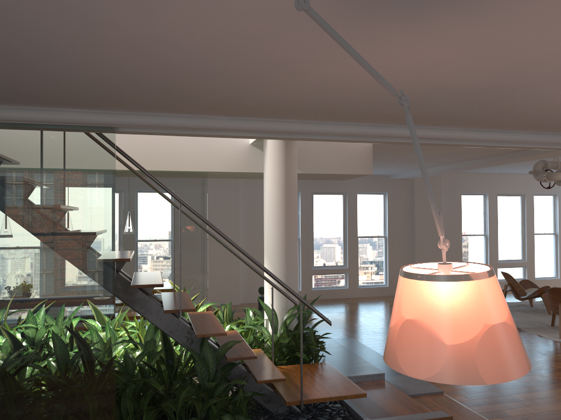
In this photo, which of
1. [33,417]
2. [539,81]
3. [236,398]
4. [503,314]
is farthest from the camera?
[236,398]

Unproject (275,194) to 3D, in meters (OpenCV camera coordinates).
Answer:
(-0.04, -0.15, 4.57)

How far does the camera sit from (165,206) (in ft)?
17.1

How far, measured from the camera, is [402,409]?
365cm

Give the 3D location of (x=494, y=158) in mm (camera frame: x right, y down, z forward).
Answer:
(3332, -804, 7547)

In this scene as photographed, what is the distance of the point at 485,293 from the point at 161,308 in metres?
2.55

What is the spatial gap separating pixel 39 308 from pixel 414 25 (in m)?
2.34

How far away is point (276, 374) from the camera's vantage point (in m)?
3.31

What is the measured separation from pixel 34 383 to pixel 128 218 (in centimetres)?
266

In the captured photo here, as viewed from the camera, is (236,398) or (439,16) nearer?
(439,16)

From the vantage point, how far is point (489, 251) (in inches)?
459

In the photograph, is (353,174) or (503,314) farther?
(353,174)

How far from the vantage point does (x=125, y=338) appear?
150 inches

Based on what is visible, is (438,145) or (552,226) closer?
(438,145)

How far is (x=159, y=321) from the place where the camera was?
10.8 ft

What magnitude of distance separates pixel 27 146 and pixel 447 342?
241 centimetres

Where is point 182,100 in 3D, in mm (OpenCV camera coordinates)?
(-487, -545, 2421)

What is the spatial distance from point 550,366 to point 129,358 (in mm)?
4898

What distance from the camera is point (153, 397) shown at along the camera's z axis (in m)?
3.36

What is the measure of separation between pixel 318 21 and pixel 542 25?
916 mm

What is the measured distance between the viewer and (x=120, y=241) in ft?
16.7

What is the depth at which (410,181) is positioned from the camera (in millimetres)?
11132

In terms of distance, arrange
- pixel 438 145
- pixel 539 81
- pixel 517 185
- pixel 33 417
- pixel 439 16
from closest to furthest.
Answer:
pixel 439 16, pixel 539 81, pixel 33 417, pixel 438 145, pixel 517 185
